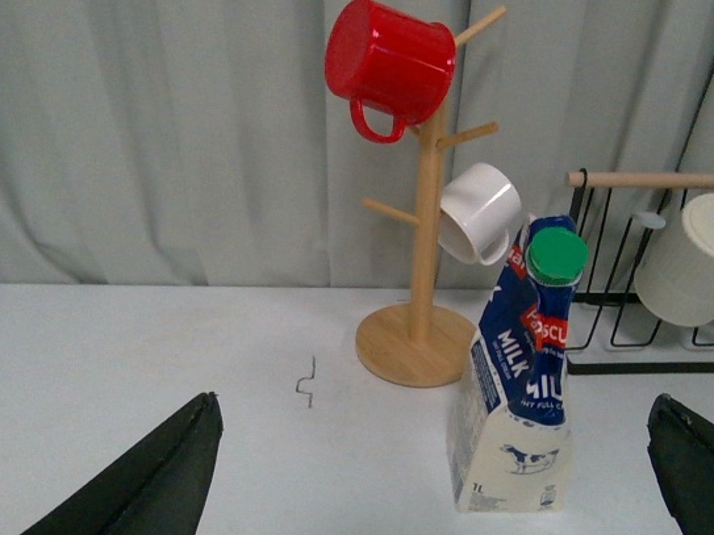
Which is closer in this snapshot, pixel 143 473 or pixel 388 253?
pixel 143 473

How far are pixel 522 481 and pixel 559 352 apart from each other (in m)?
0.111

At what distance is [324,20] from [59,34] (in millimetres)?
228

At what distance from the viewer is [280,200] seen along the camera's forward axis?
0.558 metres

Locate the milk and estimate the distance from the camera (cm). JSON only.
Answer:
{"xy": [522, 385], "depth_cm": 30.3}

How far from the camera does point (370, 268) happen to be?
612 millimetres

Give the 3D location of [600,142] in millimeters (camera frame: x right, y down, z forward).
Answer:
(245, -126, 523)

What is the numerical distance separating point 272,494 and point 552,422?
0.696 ft

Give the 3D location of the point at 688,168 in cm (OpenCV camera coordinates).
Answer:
(34.2, -10.2, 52.8)

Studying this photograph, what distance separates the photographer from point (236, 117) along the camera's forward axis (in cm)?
50.6

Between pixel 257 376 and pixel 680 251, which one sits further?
pixel 257 376

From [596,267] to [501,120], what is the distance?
213mm

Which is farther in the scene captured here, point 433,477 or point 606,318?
point 606,318

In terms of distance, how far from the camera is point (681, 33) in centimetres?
44.7

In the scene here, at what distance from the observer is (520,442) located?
1.030 feet

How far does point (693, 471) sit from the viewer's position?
0.083 metres

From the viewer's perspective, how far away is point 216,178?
540 millimetres

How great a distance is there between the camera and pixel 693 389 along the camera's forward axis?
0.477 m
